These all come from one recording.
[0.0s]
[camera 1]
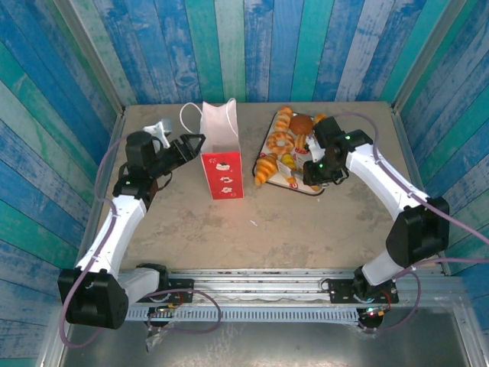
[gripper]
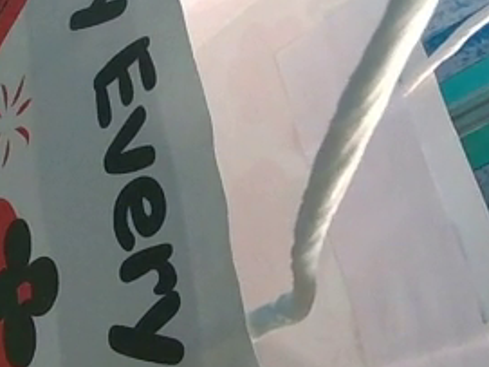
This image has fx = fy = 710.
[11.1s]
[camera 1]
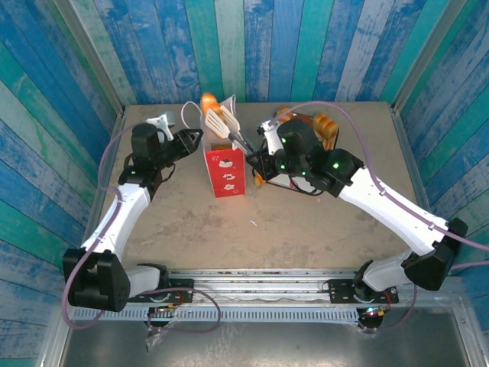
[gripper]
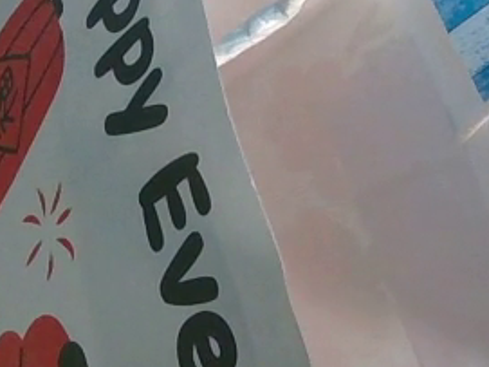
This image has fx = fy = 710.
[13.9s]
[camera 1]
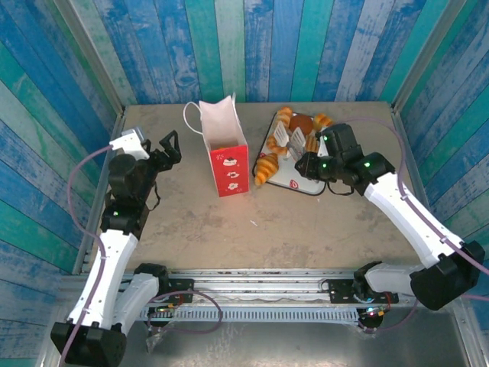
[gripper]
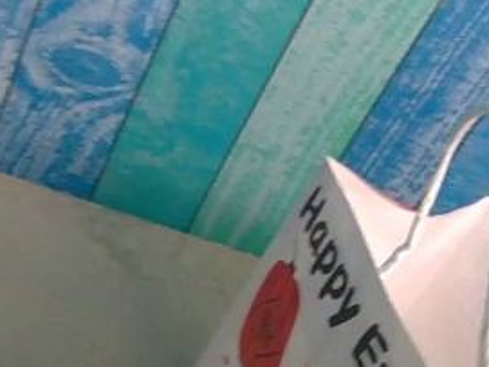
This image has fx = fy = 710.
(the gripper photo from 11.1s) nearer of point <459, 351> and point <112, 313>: Point <112, 313>.
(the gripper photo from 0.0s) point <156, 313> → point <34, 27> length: 80 millimeters.
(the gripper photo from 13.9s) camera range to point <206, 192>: 649 millimeters.
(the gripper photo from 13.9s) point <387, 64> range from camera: 586 millimeters.
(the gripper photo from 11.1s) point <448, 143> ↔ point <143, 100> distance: 110 millimeters.
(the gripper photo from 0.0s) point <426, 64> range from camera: 215 millimeters.
